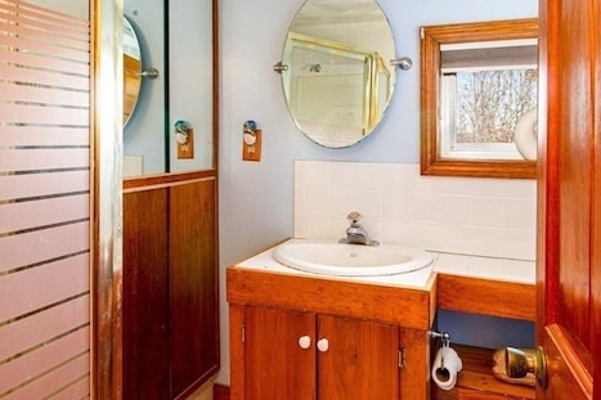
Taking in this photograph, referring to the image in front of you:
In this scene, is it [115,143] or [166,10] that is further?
[166,10]

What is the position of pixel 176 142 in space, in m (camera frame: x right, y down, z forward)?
(-0.52, -0.24, 2.21)

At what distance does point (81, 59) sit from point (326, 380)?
1.19m

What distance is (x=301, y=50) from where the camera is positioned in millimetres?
2282

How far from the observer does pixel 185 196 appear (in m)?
2.25

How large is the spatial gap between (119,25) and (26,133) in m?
0.43

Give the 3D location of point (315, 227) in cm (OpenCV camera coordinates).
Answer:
(7, 12, 230)

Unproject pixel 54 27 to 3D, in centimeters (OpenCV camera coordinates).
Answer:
(-52, -36, 112)

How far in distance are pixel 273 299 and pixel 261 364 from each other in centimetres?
24

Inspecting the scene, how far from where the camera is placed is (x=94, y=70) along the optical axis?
123 centimetres

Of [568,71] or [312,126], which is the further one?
[312,126]

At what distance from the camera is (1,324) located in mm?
999

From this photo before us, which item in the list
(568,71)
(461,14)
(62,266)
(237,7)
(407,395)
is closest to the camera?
(568,71)

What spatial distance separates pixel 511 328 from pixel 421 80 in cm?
105

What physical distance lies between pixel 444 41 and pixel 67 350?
1.70 metres

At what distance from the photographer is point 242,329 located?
1.80m

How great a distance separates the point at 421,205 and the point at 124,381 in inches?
52.4

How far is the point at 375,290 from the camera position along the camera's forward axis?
1613 millimetres

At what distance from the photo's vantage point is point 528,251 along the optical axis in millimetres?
1963

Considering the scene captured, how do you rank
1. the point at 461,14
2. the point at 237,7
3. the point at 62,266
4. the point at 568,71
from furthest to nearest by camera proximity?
the point at 237,7, the point at 461,14, the point at 62,266, the point at 568,71

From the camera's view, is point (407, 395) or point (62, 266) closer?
point (62, 266)

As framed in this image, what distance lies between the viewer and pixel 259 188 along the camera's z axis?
2.41 metres

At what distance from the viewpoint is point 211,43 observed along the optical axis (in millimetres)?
2414
